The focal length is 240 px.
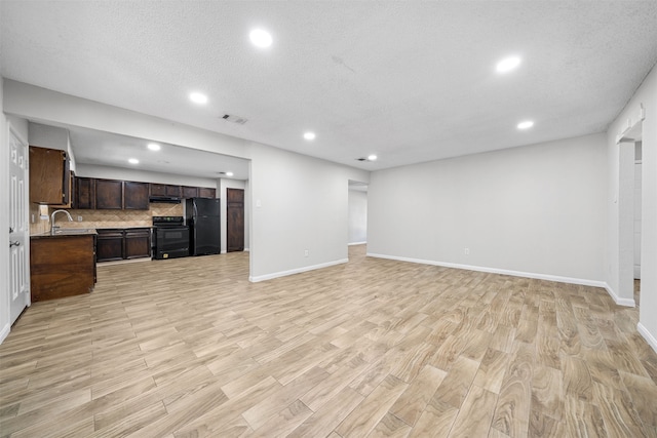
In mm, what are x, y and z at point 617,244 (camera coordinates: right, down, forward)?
(3852, 342, 3199)

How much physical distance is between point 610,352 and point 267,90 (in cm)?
392

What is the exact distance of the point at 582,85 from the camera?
2400 mm

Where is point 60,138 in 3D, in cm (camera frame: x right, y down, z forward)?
(-376, -112, 336)

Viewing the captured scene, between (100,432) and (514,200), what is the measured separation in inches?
238

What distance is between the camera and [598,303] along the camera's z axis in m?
3.16

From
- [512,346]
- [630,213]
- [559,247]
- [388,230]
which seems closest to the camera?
[512,346]

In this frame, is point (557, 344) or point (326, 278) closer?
point (557, 344)

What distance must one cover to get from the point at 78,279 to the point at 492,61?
558cm

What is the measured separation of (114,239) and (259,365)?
6.36 m

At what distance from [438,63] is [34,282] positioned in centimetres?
532

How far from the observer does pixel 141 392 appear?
5.08 ft

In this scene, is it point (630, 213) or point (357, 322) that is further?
point (630, 213)

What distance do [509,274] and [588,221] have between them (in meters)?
1.47

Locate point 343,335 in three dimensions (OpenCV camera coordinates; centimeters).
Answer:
(14, 112, 229)

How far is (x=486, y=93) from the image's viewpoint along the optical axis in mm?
2557

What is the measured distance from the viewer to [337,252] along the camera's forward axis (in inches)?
232

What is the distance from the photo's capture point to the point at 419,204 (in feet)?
19.5

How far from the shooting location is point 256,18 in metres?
1.60

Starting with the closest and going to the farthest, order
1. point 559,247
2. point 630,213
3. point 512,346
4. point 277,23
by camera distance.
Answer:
point 277,23 → point 512,346 → point 630,213 → point 559,247

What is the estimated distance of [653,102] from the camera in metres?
2.15

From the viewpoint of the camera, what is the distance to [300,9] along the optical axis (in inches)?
59.8

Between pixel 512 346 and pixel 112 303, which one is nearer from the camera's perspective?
pixel 512 346
